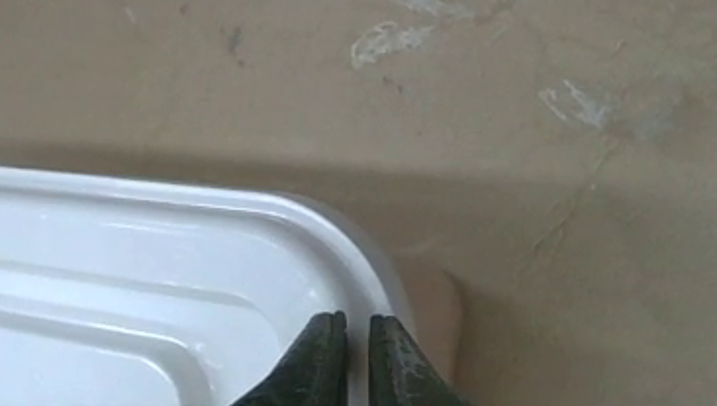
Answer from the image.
Depth estimate for the spot at pixel x=93, y=87, please. I need it in meters. approximately 0.368 metres
the depth at the spot at pixel x=65, y=244? I need it in meters. approximately 0.185 metres
Check: the spot at pixel x=10, y=203 nearer than 0.1 metres to camera? Write 1 for yes and 0 for no. 0
how far is it the spot at pixel x=351, y=48 to the spot at pixel x=588, y=330
I need it in meters. approximately 0.134 metres
Estimate the distance between the camera and the spot at pixel x=351, y=48. I need it in meters. approximately 0.323 metres
Who is nearer to the camera, the spot at pixel x=149, y=242 or the spot at pixel x=627, y=208? the spot at pixel x=149, y=242
What's the camera's distance to the spot at pixel x=588, y=330? I need it in meters. approximately 0.291 metres
